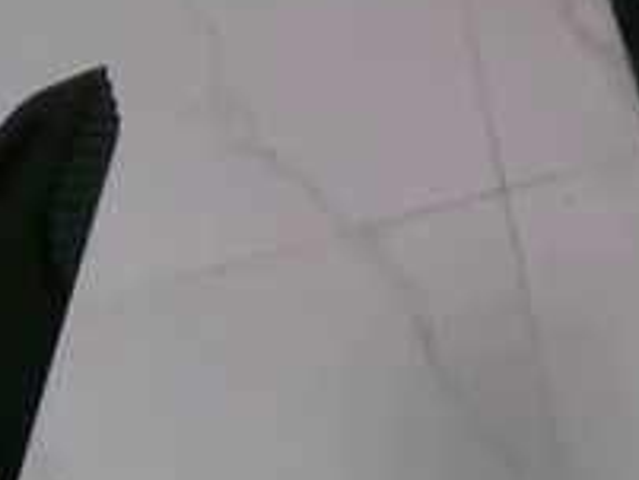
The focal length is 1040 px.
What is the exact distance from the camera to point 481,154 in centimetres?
91.4

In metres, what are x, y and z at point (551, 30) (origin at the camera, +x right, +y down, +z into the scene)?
(0.215, -0.193, 0.924)

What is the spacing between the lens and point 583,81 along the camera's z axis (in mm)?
897

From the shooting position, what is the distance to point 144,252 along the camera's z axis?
103.2cm

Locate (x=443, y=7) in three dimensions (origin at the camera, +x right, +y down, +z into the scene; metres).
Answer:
(0.121, -0.225, 0.976)

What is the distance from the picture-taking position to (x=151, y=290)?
3.346 ft

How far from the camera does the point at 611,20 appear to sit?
0.903 m

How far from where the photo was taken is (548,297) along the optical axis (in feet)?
2.790

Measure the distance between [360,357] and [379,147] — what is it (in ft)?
0.638

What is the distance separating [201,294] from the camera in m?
0.993

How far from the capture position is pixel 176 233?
1.022 metres

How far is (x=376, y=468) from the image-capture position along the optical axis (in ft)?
2.832

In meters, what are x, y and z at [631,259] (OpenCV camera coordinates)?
(0.257, 0.015, 0.834)
